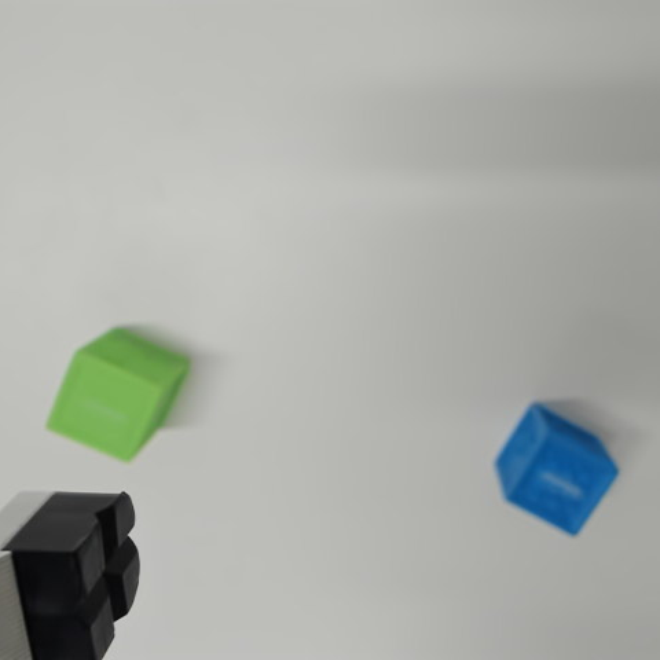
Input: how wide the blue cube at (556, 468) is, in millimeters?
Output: 72mm
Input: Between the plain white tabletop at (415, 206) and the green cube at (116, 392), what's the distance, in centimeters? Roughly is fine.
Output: 21cm
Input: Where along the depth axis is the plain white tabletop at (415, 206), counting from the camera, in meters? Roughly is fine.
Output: 0.44m
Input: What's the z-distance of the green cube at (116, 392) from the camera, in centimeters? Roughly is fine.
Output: 41cm
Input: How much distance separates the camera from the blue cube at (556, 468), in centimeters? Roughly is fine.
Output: 43cm
